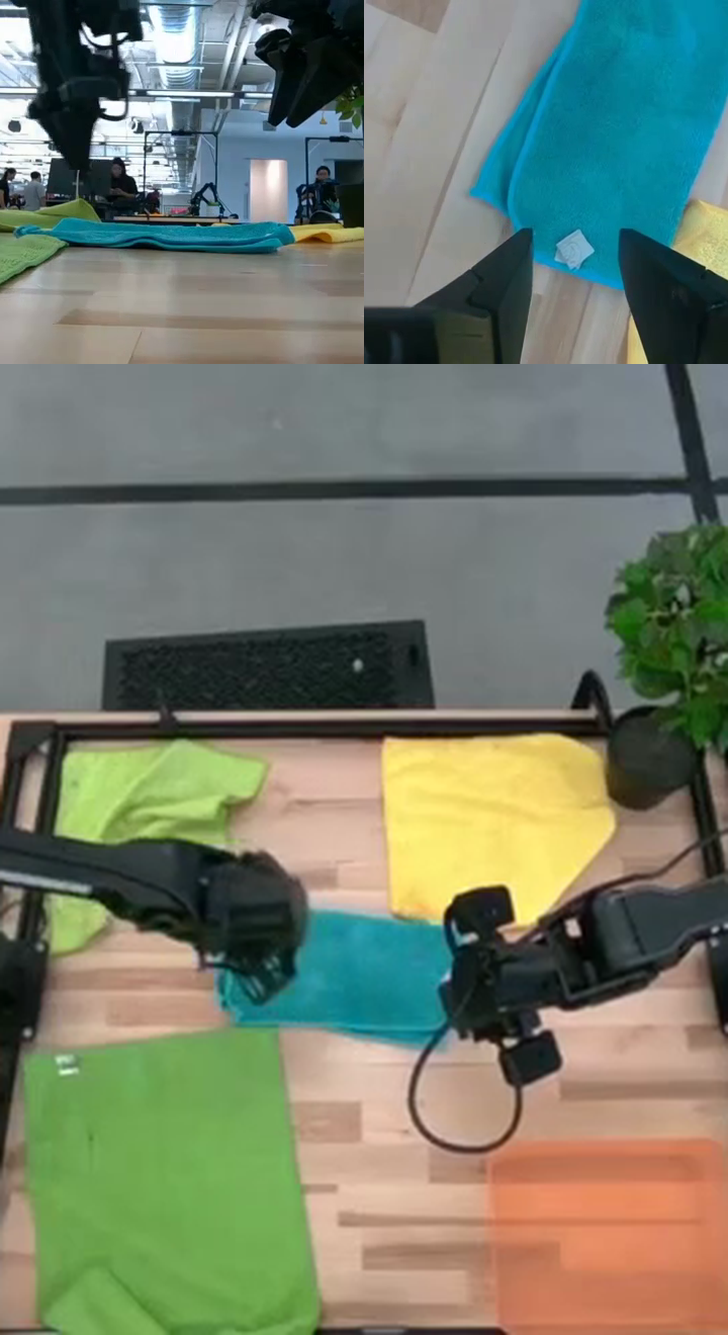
More than 100mm between the camera and the surface at (652, 205)? Yes or no?

Yes

distance camera the surface at (556, 182)

237mm

Is the camera more than 400mm away from the small white tag at (572, 249)? Yes or no?

No

